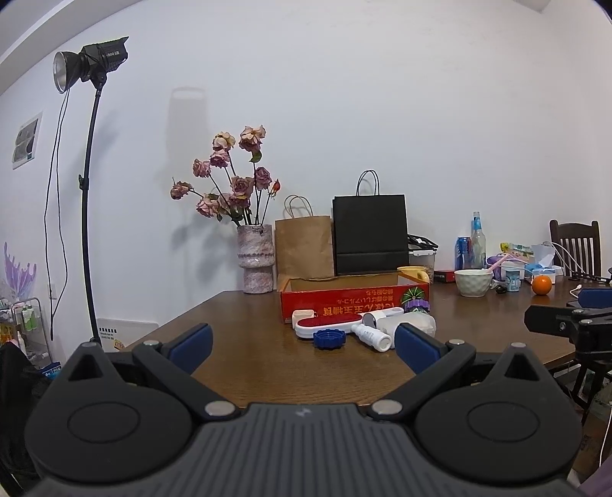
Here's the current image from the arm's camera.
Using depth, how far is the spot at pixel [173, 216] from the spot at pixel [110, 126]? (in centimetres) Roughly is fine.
Approximately 66 centimeters.
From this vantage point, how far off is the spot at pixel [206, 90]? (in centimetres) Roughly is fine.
The spot at pixel [206, 90] sits about 106 centimeters away.
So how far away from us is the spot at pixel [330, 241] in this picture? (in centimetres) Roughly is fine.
Around 100 centimeters.
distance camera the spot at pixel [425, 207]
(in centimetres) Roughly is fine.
Around 104 centimeters.
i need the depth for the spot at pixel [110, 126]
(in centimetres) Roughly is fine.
It's 110 centimeters away.
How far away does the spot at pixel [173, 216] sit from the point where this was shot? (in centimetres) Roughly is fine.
110 centimeters.
